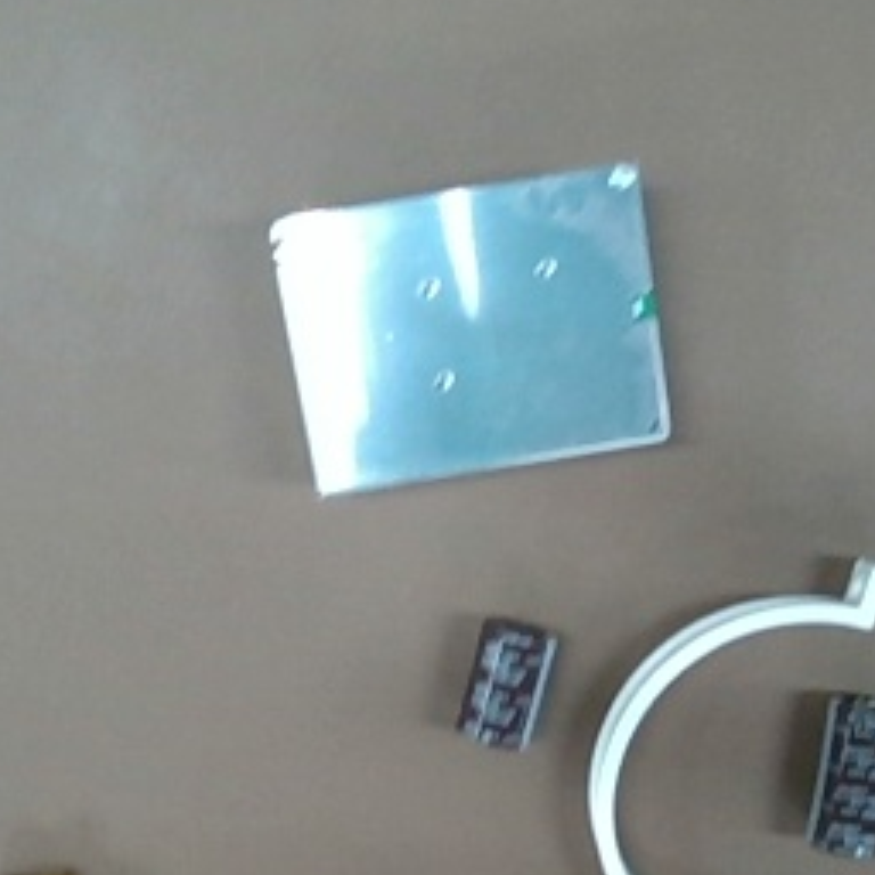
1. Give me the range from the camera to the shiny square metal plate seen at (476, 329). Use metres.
Estimated at 0.475 metres.
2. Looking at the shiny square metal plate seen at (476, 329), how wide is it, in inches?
I'd estimate 5.1 inches.
